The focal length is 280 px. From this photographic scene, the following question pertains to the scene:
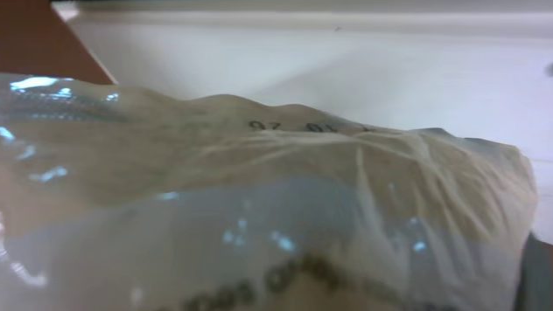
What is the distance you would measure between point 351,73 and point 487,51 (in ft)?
0.559

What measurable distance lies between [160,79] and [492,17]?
706 mm

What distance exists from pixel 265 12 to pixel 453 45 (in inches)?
10.41

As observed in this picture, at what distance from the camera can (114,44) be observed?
0.734m

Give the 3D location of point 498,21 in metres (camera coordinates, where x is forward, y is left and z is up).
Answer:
(0.299, -0.235, 0.142)

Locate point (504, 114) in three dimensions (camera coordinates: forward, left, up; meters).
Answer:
(0.362, -0.292, 0.053)

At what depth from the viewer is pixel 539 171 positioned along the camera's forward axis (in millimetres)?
392

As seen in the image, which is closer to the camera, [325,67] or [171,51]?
[325,67]

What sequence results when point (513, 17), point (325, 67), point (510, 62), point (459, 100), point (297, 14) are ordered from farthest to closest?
point (325, 67), point (297, 14), point (459, 100), point (510, 62), point (513, 17)

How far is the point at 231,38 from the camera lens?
50.6 cm

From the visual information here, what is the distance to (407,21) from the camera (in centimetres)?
34.4

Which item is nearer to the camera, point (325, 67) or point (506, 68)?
point (506, 68)

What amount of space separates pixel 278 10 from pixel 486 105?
0.314 metres

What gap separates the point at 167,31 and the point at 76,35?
40.0cm

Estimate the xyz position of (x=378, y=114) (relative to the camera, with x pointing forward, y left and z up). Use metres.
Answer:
(0.472, -0.169, 0.068)

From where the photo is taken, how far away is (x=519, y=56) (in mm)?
309

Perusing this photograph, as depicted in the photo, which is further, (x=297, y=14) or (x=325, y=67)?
(x=325, y=67)

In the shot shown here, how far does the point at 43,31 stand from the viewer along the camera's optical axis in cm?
70.1

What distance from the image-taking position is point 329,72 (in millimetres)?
458

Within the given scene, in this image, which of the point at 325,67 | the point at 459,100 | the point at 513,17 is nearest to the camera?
the point at 513,17

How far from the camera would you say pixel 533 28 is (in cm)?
28.8

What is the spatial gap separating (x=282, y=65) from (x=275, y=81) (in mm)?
44

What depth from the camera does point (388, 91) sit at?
0.427 meters
